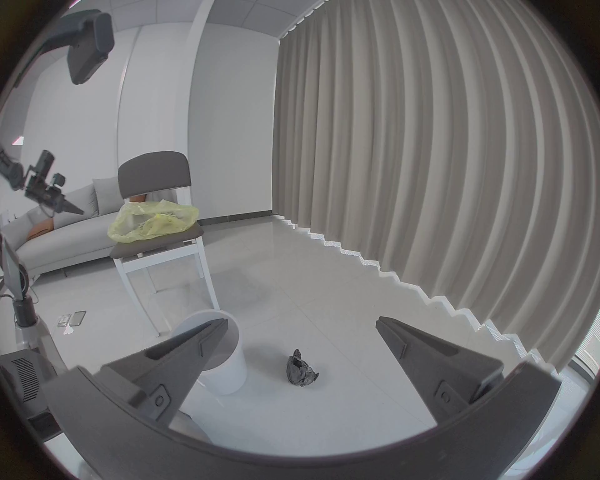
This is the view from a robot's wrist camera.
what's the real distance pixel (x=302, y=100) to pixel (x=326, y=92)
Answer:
0.39 m
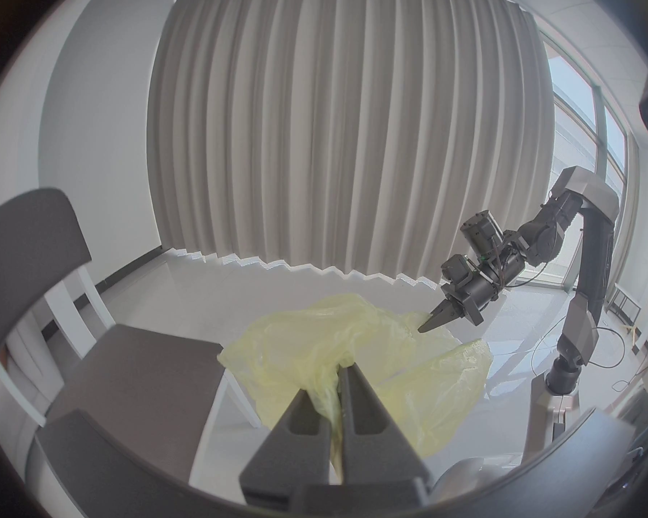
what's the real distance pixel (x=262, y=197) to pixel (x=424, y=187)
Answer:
1.10 m
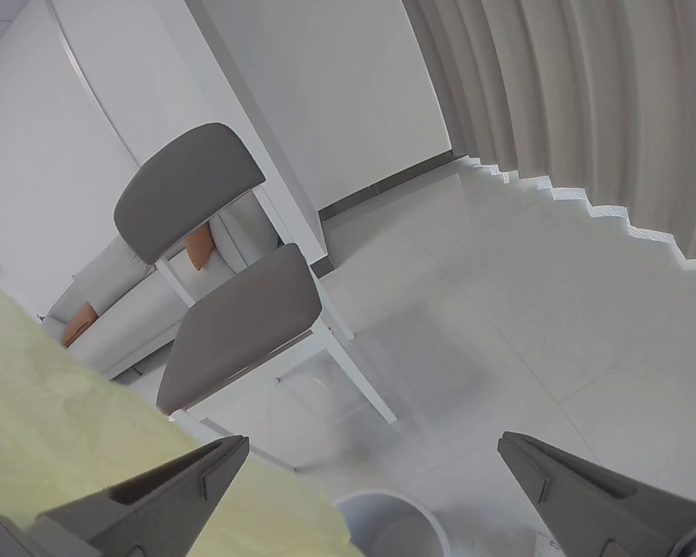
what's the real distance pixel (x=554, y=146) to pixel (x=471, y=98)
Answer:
0.65 m
